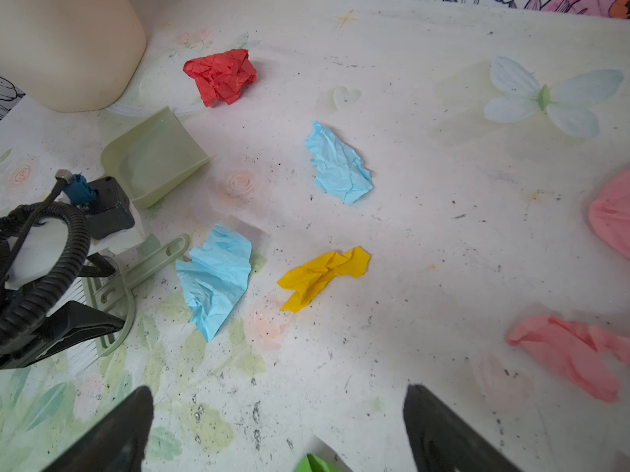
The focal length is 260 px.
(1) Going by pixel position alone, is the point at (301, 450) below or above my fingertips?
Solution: Below
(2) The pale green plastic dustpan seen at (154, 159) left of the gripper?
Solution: Yes
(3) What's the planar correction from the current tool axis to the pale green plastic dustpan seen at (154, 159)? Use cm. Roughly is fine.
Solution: left by 16, up by 3
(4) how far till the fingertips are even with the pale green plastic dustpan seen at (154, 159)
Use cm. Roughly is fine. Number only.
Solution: 31
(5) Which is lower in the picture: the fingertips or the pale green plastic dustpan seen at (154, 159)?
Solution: The fingertips
